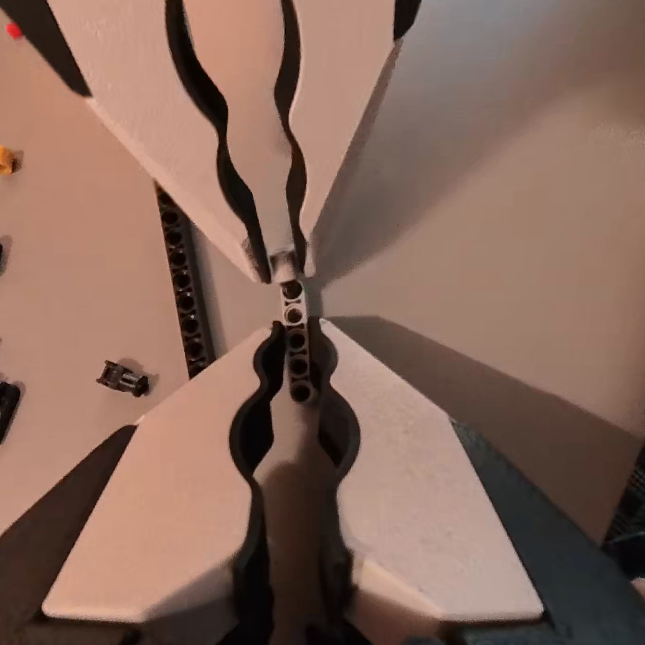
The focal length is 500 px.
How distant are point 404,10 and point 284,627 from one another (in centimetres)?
14.6

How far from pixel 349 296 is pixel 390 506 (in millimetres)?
92

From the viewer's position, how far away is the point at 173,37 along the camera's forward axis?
9.8 centimetres

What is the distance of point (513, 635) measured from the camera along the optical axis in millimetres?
58

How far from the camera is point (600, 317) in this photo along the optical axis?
147mm

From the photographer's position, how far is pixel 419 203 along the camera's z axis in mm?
168

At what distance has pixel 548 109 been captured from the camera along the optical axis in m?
0.173

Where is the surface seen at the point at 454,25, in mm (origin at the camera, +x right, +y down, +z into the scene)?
(45, -100, 190)

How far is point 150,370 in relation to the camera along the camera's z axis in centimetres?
16.1

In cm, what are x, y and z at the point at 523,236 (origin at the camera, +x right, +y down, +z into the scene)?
(6.0, -2.4, 15.9)

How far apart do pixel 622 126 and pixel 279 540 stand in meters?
0.162

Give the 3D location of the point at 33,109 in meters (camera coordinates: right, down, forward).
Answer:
(-0.118, -0.084, 0.209)

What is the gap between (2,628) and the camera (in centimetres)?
5.5

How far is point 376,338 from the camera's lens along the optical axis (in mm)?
155

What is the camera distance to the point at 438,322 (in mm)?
153
